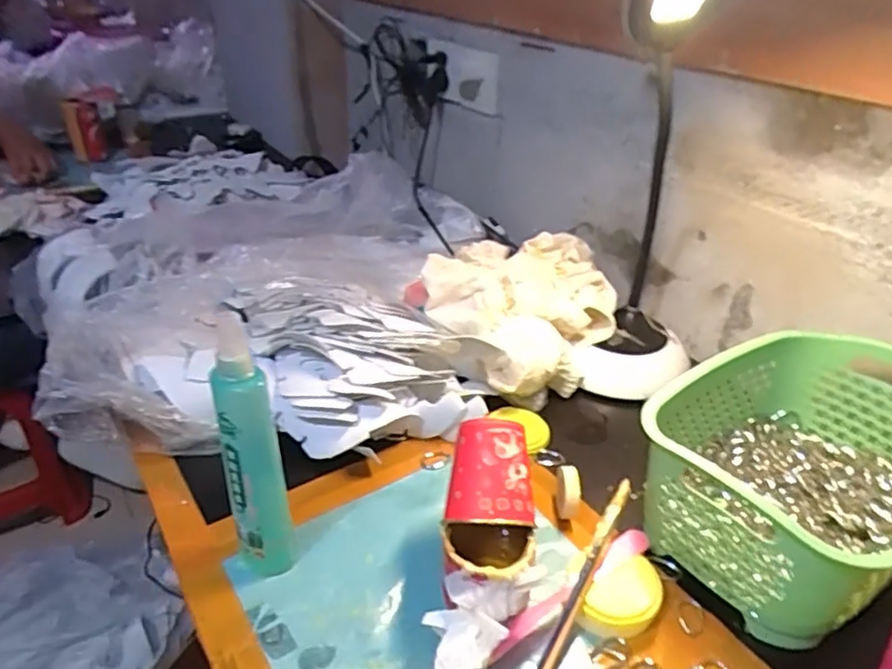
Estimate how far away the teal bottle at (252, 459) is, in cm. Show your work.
Opposite edges: (226, 309), (271, 576)
Actual size ≈ 19.9 cm
Size in the image = √((271 − 226)² + (576 − 309)²) = 271 px
Focal length ≈ 640 px
Depth = focal length × actual size ÷ size in the image = 640 × 19.9 ÷ 271 = 47.0 cm
